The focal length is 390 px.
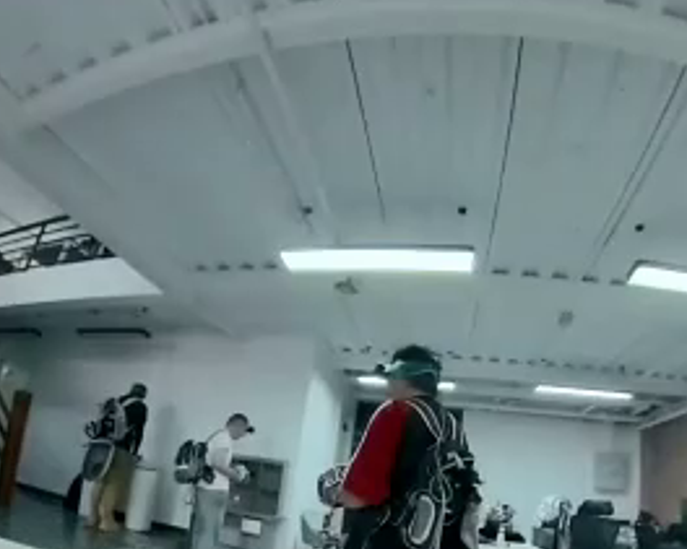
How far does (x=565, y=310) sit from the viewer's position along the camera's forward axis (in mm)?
3401

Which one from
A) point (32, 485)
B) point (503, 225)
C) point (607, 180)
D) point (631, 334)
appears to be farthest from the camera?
point (32, 485)

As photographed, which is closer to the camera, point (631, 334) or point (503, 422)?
point (631, 334)

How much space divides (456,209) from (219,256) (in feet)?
6.88

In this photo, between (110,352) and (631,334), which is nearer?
(631,334)

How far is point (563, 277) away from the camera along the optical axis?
2.99 metres

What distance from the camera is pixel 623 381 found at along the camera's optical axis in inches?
168.40

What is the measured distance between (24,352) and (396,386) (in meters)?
6.53

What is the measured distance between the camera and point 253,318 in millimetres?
4698

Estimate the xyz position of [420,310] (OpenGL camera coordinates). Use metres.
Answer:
(0.771, -0.347, -3.962)

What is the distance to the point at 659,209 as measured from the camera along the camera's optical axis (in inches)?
84.89

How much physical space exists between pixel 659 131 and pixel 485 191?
1046mm

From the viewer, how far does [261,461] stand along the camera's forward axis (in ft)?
12.81

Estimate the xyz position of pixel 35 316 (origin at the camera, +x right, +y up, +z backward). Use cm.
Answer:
(-453.1, -30.4, -513.6)

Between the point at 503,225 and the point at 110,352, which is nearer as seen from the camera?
the point at 503,225

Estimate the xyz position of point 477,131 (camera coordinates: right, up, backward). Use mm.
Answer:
(692, 792, -2122)

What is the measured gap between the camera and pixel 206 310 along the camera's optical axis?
13.948 ft

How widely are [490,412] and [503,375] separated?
56.4cm

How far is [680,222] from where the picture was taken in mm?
2167

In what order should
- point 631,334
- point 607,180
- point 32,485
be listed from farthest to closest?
point 32,485 → point 631,334 → point 607,180

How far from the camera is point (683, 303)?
282.5 centimetres

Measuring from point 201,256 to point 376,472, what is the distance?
3.01 m

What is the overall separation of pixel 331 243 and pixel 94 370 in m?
3.99
